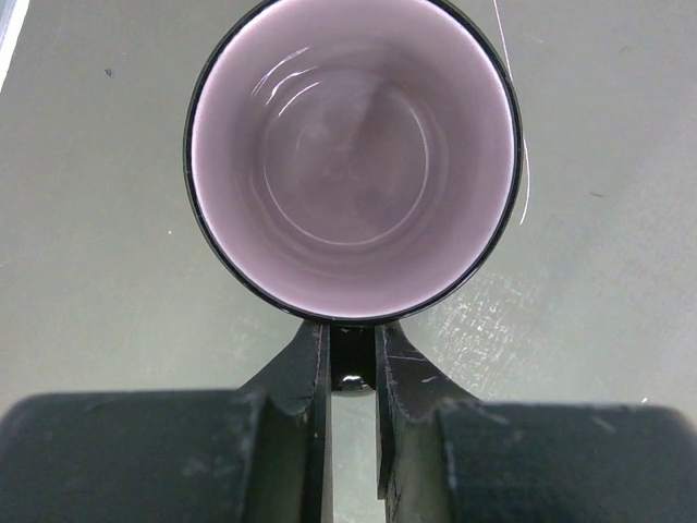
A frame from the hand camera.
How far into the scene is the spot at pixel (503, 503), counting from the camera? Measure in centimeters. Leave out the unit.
2.9

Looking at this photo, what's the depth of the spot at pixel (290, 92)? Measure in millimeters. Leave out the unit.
140

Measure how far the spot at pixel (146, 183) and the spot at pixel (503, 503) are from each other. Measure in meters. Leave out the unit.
0.201

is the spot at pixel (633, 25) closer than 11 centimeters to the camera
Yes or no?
No

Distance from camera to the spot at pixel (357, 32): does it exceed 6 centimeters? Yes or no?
Yes

